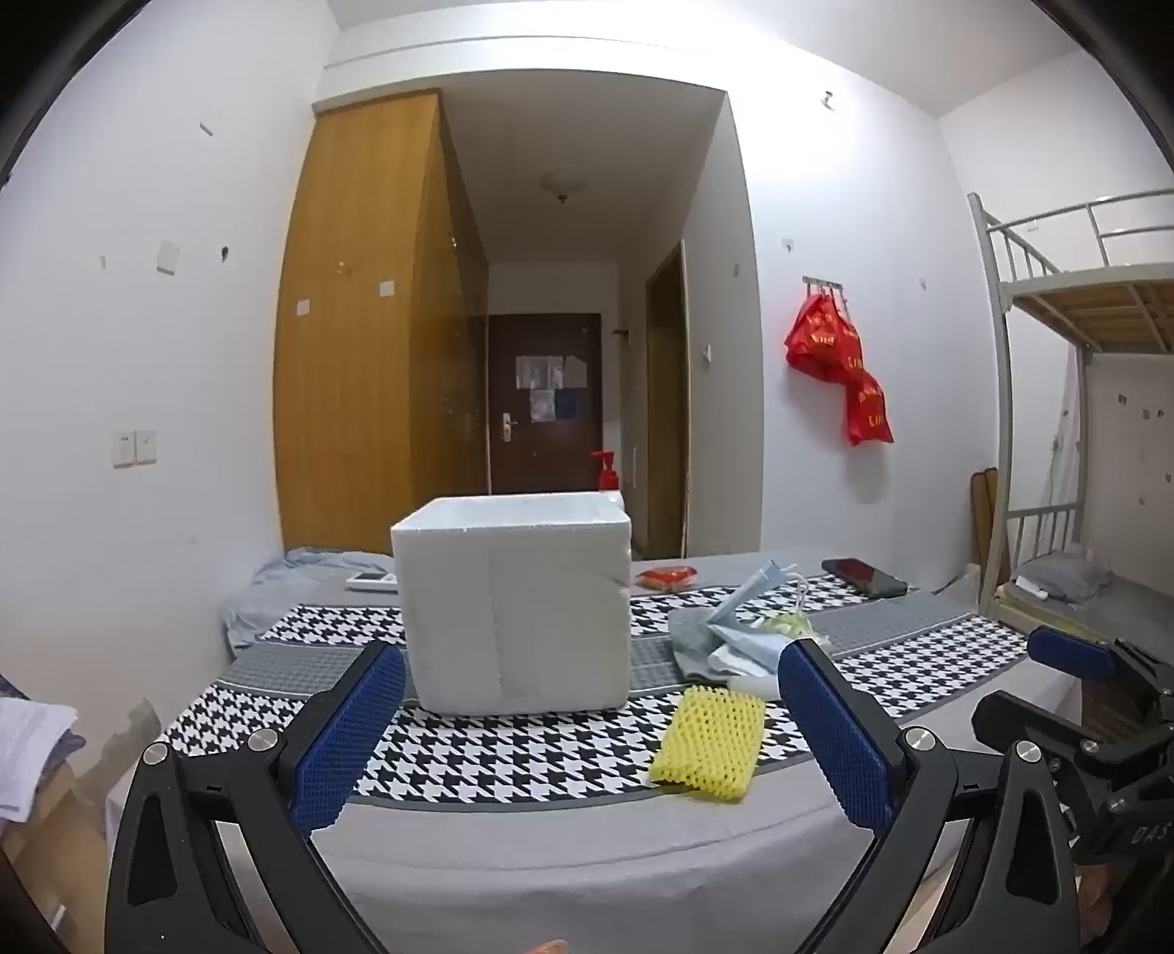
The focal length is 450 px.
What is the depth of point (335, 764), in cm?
7.0
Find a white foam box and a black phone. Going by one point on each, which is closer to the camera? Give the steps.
White foam box: pixel (511, 588), depth ≈ 32.1 cm
Black phone: pixel (858, 574), depth ≈ 61.0 cm
Compare the depths: 32.1 < 61.0
Closer to the camera: white foam box
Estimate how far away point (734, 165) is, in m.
1.411
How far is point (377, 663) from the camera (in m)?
0.095
